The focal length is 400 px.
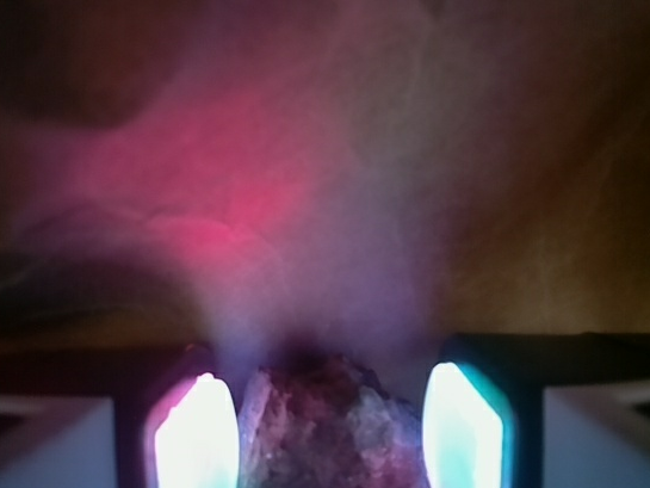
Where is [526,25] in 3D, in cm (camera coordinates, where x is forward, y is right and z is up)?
(8.2, 4.4, 4.7)

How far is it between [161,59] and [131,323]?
5.8 cm

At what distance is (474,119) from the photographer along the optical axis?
85 mm

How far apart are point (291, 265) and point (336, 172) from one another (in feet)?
0.07

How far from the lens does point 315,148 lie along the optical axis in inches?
3.33

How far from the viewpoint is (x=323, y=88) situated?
82mm

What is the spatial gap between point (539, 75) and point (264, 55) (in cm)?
6.0

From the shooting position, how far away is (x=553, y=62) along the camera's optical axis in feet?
0.28

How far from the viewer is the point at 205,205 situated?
0.281 ft

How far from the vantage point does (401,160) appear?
86mm

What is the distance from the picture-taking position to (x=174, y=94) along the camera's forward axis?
0.08m

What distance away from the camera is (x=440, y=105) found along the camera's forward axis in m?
0.08

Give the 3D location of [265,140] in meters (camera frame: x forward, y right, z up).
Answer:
(0.084, -0.013, 0.022)

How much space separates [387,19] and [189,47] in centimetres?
4.2

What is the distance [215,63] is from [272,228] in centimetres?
3.7

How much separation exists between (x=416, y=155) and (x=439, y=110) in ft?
0.04

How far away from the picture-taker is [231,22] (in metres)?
0.08

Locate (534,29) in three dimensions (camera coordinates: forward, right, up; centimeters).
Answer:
(8.2, 4.6, 4.7)
